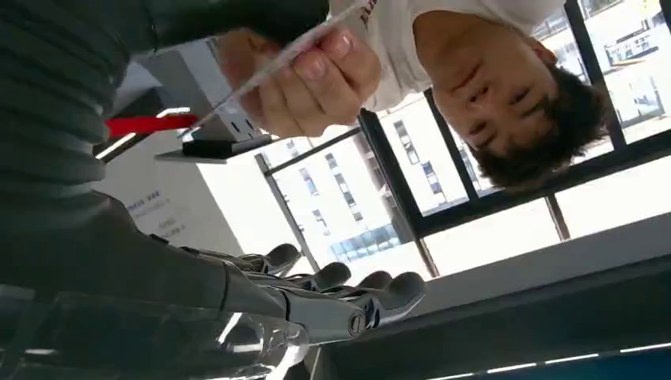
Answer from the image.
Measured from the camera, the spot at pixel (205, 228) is 3.2m away.
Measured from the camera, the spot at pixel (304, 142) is 3.9m away.
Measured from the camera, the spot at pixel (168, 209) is 3.2m away.
